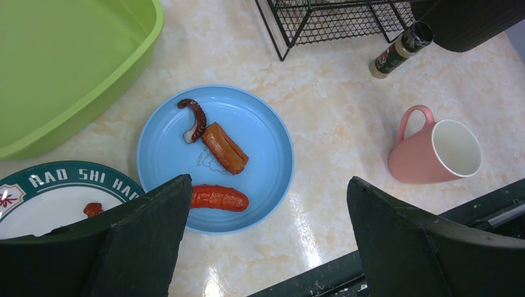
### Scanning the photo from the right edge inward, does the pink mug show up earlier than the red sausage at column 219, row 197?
yes

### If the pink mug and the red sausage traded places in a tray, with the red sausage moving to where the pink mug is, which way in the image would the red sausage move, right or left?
right

